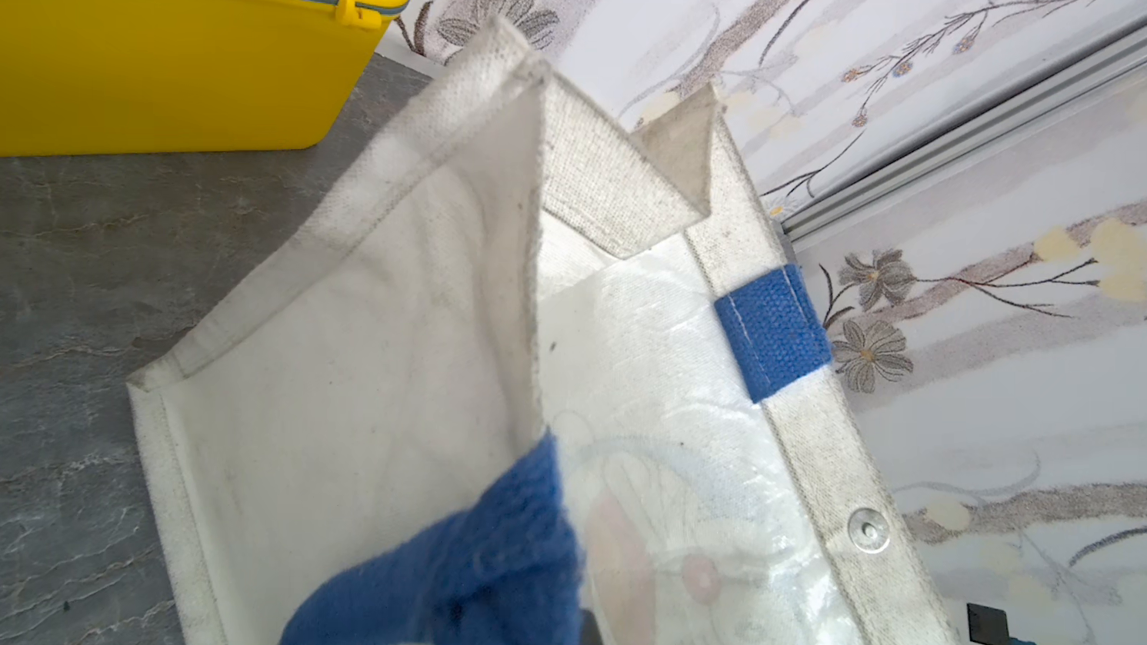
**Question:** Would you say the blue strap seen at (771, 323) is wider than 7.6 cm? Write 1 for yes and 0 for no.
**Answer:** 0

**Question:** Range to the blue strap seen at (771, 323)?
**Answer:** Close to 20.6 cm.

